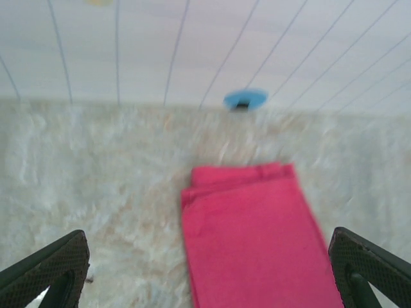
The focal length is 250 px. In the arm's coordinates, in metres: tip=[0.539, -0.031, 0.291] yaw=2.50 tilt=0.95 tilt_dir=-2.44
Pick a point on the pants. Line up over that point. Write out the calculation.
Pants: pixel (257, 237)
Going straight down, the gripper lands at: (147, 267)
Error right in the image ≈ 0.165 m
Error up in the image ≈ 0.042 m
Image right, in the arm's axes = (cos(yaw), sin(yaw)) = (cos(2.50), sin(2.50)) = (-0.801, 0.598)
Image up, in the arm's axes = (-sin(yaw), cos(yaw)) = (-0.598, -0.801)
Move = error right * image right + error up * image up = 0.165 * (-0.801, 0.598) + 0.042 * (-0.598, -0.801) = (-0.157, 0.065) m
New position = tip + move = (0.539, -0.031) + (-0.157, 0.065) = (0.382, 0.034) m
Distance to move = sqrt((-0.157)^2 + 0.065^2) = 0.170 m
Lined up to begin with (within 0.02 m)? 0.170 >= 0.02, so no
